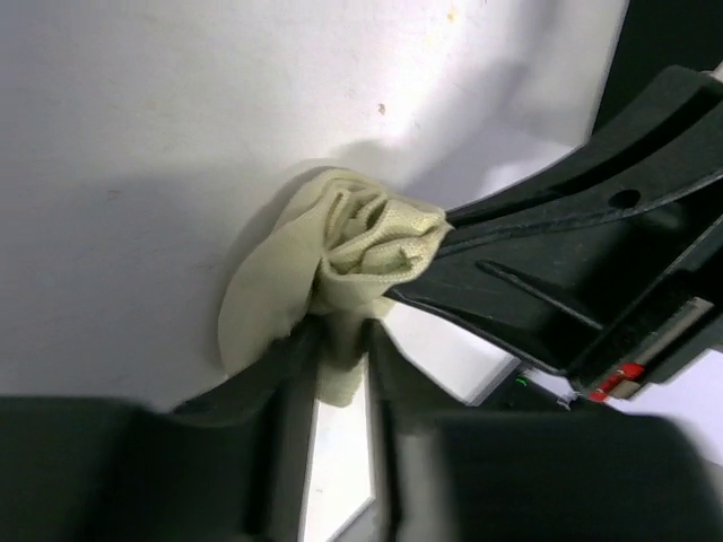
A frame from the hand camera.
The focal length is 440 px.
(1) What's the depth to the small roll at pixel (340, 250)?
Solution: I'd estimate 12.8 centimetres.
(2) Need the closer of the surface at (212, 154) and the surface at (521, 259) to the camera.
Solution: Pretty sure it's the surface at (212, 154).
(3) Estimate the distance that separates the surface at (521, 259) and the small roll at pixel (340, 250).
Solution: My estimate is 6.3 centimetres.
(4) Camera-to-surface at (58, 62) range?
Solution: Approximately 7.4 centimetres.
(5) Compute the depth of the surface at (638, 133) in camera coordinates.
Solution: Around 14.1 centimetres.
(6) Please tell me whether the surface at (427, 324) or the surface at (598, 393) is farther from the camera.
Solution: It would be the surface at (427, 324).
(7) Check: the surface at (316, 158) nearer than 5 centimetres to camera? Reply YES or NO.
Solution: NO
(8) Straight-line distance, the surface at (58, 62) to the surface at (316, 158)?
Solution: The distance is about 6.9 centimetres.
